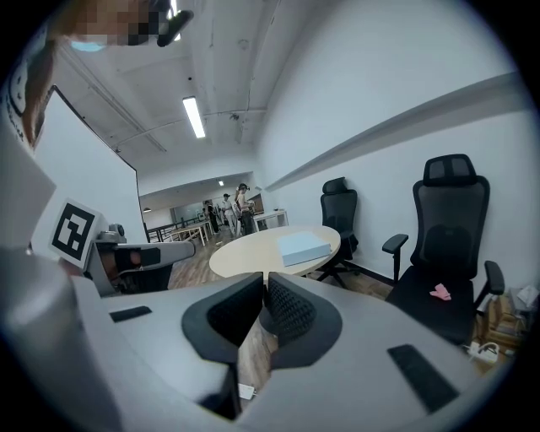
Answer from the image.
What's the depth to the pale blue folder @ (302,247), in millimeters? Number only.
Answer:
614
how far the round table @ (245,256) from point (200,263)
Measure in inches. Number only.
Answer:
100.1
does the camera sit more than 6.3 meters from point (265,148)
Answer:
no
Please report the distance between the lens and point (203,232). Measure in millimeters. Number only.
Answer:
5243
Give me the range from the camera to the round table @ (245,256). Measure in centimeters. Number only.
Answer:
81.3
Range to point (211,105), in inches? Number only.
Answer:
81.6
